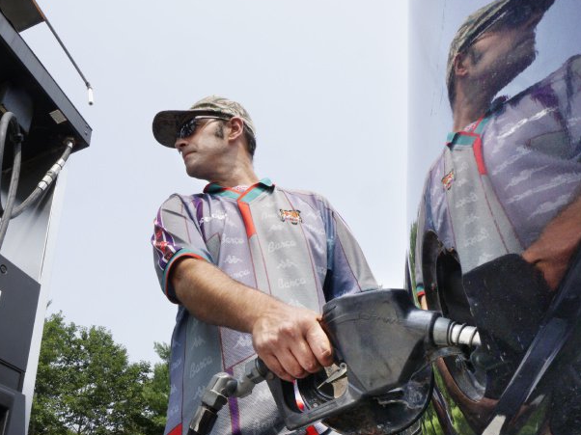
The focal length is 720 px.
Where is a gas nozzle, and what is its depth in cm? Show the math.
Pixel: (373, 365)
Endpoints: (290, 428), (438, 314)
Span in pixels = √((438 − 290)² + (428 − 314)²) = 187 px
Real span ≈ 24.1 cm
Depth = focal length × real span ÷ span in pixels = 720 × 24.1 ÷ 187 = 92.8 cm
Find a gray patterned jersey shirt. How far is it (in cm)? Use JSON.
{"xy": [265, 263], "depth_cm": 160.6}
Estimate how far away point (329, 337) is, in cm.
97.2
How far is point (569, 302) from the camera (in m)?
0.69
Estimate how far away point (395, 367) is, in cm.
89.1
